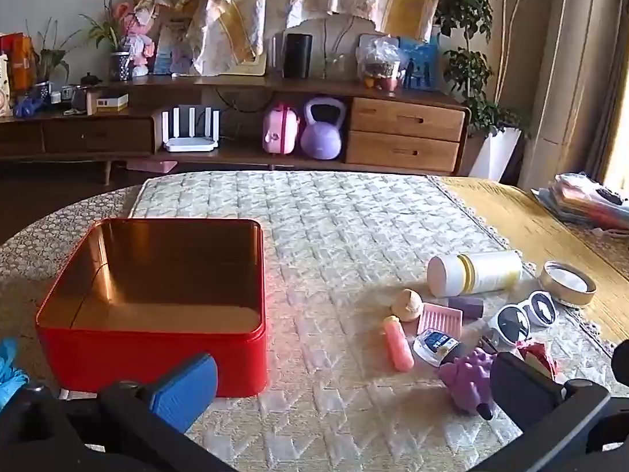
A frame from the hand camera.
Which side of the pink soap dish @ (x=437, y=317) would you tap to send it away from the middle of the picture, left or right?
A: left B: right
A
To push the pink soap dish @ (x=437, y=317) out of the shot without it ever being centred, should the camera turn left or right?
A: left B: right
A
